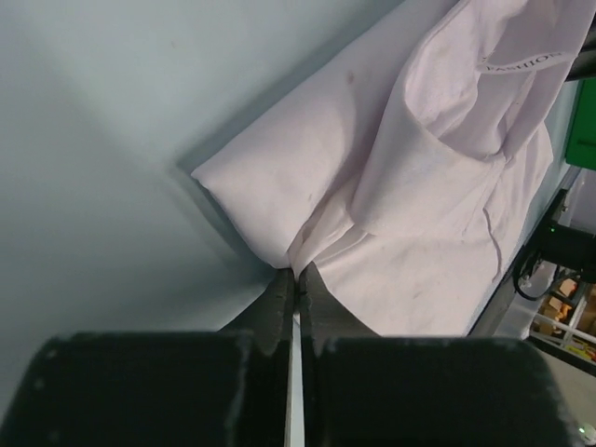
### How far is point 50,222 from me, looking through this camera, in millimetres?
85 mm

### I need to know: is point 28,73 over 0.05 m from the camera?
yes

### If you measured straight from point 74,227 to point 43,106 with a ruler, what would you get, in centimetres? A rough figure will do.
3 cm

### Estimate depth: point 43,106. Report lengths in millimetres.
77 mm

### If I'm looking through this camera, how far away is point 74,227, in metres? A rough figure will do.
0.09 m

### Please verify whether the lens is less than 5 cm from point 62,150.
no

